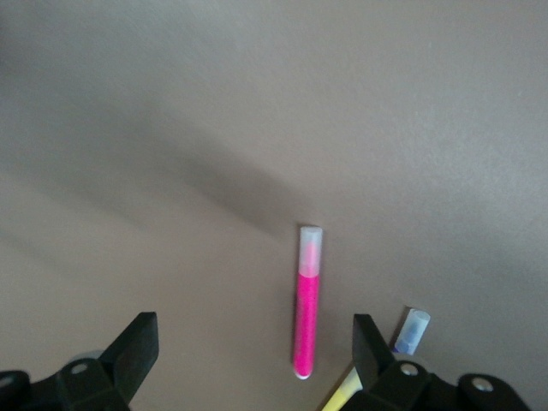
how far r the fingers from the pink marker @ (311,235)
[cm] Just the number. 10
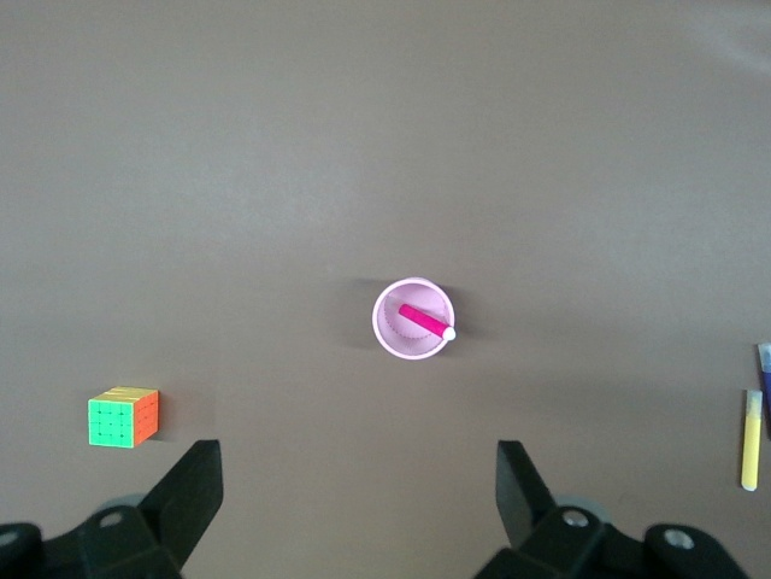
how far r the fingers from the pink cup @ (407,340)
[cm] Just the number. 43
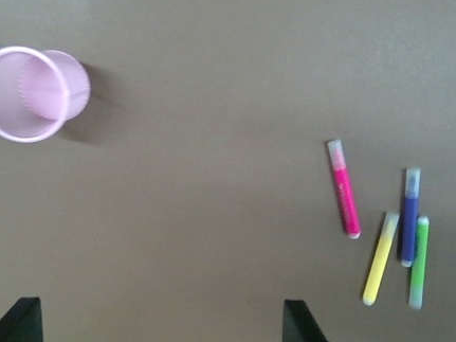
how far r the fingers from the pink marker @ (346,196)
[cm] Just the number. 40
